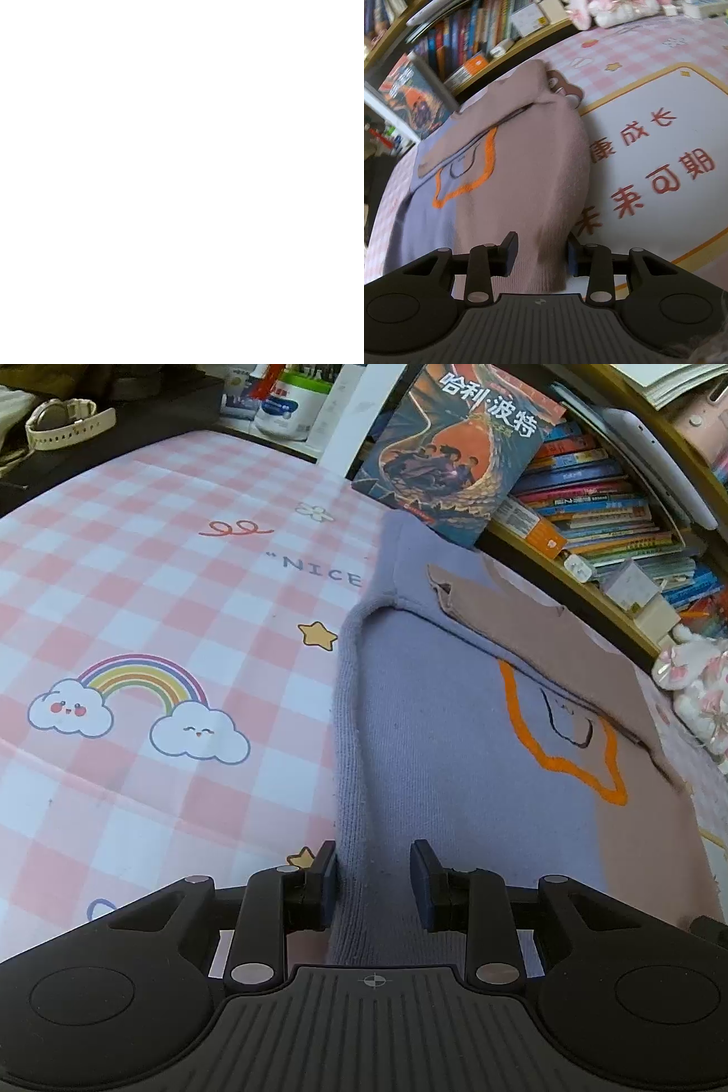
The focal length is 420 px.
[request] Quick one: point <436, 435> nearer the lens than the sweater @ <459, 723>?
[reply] no
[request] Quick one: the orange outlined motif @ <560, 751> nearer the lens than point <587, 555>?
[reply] yes
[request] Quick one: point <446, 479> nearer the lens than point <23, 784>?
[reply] no
